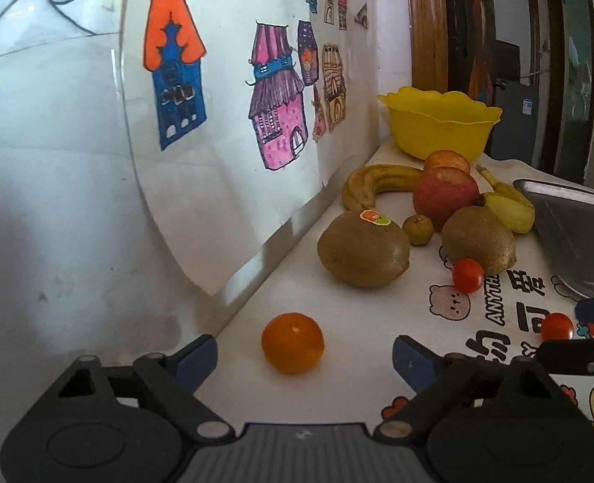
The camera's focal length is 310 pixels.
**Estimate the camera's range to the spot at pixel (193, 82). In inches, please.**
5.5 inches.

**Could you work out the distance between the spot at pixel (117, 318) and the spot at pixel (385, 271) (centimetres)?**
16.5 centimetres.

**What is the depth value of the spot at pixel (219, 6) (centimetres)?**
13.7 centimetres.

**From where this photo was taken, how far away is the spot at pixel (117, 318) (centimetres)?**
12.1 centimetres.

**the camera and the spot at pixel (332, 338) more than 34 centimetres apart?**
No.

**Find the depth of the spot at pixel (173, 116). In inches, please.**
5.3 inches.

